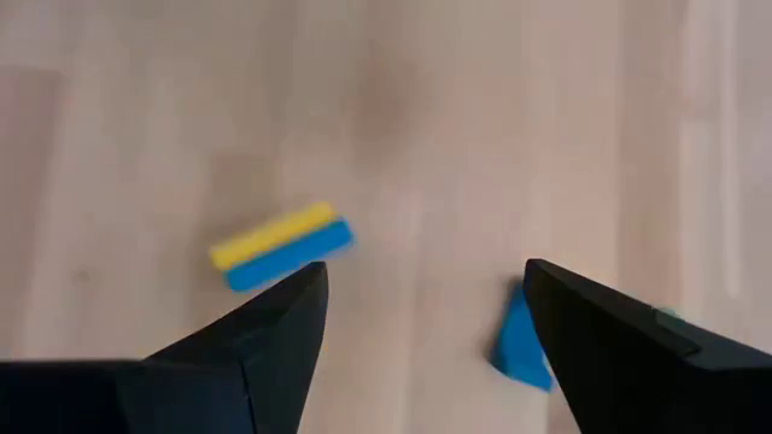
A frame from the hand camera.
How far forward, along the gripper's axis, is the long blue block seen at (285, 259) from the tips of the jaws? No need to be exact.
Still 107 mm.
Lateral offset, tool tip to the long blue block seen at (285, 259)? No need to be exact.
67 mm to the left, roughly.
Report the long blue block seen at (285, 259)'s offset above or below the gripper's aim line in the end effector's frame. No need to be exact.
You'd move 46 mm down.
